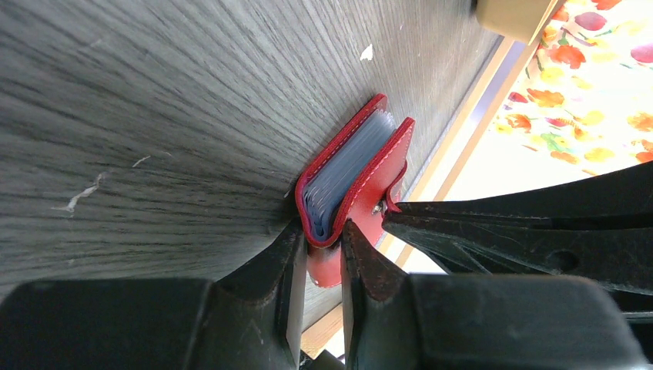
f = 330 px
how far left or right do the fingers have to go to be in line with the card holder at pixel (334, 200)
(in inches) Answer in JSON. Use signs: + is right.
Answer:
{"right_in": 0.2}
